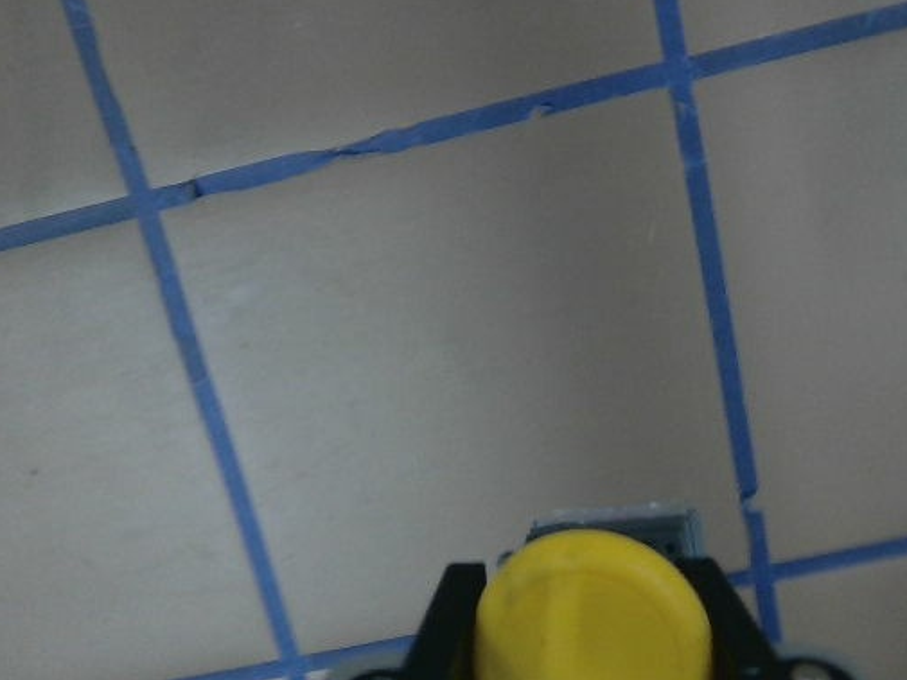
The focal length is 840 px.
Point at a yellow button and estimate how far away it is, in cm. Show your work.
Position in the image: (593, 632)
Edge pixels: (476, 634), (710, 634)
Apparent span = 710 − 476 = 234 px
Actual span ≈ 3.7 cm
Distance from the camera = focal length × actual span / apparent span = 840 × 3.7 / 234 = 13.3 cm
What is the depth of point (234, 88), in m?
0.355
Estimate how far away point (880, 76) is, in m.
0.348
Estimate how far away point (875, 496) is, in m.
0.395
